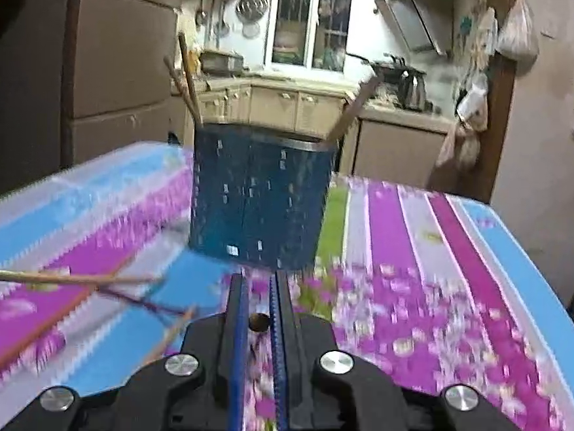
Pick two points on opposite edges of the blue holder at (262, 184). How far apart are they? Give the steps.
Real span: about 13.9 cm
Edge pixels: (194, 184), (324, 208)
Span in the image = sqrt((324 - 194)^2 + (208 - 184)^2) = 132 px
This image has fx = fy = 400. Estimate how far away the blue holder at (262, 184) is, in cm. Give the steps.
Depth = focal length * real span / span in the image = 400 * 13.9 / 132 = 42.1 cm
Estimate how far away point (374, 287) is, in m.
0.41
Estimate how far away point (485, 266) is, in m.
0.47
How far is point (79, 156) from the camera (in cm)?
100.9
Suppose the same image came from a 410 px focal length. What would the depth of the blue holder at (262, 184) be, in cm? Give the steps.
Depth = focal length * real span / span in the image = 410 * 13.9 / 132 = 43.2 cm
